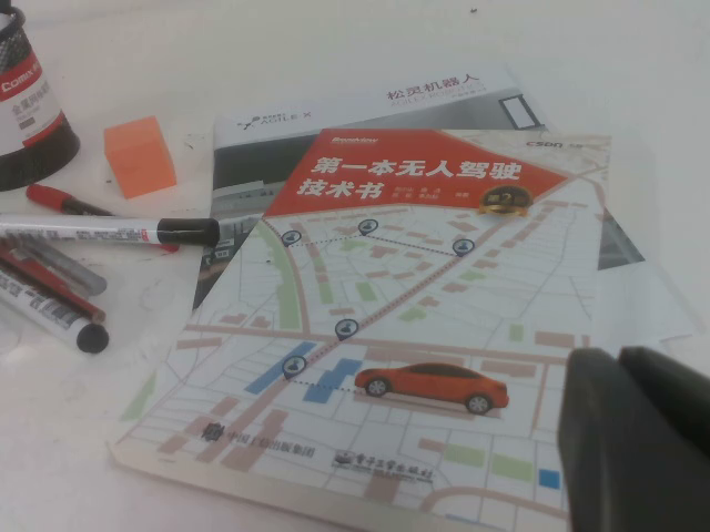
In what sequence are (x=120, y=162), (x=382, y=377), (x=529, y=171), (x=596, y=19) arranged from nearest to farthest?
(x=382, y=377) → (x=529, y=171) → (x=120, y=162) → (x=596, y=19)

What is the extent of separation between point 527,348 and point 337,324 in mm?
81

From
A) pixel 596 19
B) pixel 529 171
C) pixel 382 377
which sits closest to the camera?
pixel 382 377

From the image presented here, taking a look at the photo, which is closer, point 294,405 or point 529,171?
point 294,405

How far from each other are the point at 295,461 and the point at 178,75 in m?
0.43

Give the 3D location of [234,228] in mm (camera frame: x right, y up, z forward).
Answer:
(-63, 25, 380)

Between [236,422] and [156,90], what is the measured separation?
14.97 inches

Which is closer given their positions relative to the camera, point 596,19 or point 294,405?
point 294,405

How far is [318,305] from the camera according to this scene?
1.006 ft

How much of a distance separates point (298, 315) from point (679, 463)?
0.776 ft

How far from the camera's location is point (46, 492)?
27.9 cm

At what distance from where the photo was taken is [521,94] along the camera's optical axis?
449mm

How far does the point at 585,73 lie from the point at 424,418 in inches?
12.35

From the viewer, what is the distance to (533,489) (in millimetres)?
225

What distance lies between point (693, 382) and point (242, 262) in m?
0.26

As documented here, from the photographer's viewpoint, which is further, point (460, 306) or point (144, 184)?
point (144, 184)

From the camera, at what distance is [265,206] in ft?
1.29

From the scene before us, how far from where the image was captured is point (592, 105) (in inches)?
16.90

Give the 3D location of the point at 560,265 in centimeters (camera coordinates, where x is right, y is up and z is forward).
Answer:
(9.4, 0.4, 29.5)

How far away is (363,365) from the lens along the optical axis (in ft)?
0.91

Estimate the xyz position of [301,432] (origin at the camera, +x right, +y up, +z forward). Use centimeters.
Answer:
(-1.7, -6.2, 26.1)

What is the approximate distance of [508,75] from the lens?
47.2cm

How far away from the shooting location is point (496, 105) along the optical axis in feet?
1.45
